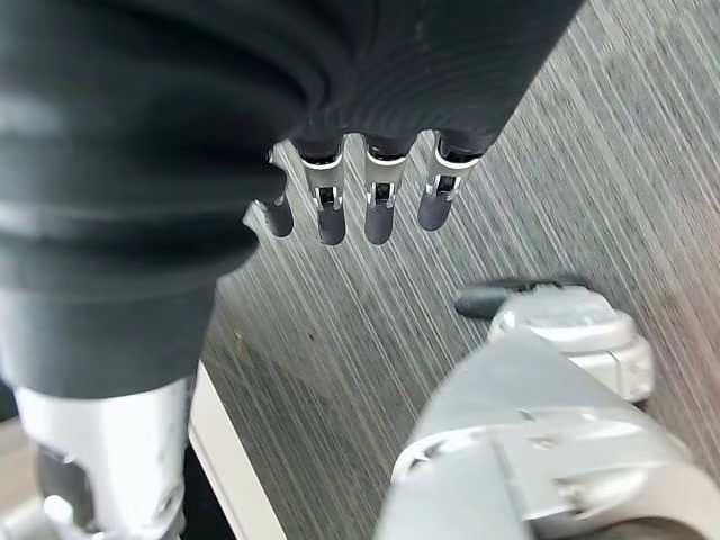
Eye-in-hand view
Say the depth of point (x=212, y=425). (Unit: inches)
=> 31.0 inches
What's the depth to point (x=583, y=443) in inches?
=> 5.0 inches
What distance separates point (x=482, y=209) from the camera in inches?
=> 22.6 inches
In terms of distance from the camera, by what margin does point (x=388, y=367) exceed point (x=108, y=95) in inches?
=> 25.5 inches
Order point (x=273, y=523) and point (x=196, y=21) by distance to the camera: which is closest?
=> point (x=196, y=21)
